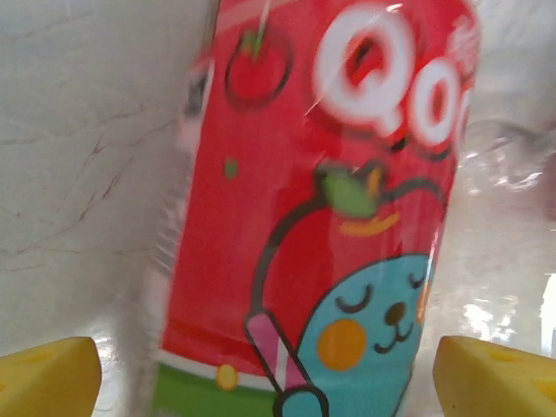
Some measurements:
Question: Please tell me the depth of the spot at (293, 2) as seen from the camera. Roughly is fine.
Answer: About 7 cm.

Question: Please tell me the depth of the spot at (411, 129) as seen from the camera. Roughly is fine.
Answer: About 7 cm.

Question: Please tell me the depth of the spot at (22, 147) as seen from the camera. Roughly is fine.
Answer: About 10 cm.

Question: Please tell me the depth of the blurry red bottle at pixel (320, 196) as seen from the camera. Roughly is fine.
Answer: About 7 cm.

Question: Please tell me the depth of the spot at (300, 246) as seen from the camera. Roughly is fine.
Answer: About 7 cm.

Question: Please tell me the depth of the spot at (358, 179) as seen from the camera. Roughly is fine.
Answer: About 7 cm.

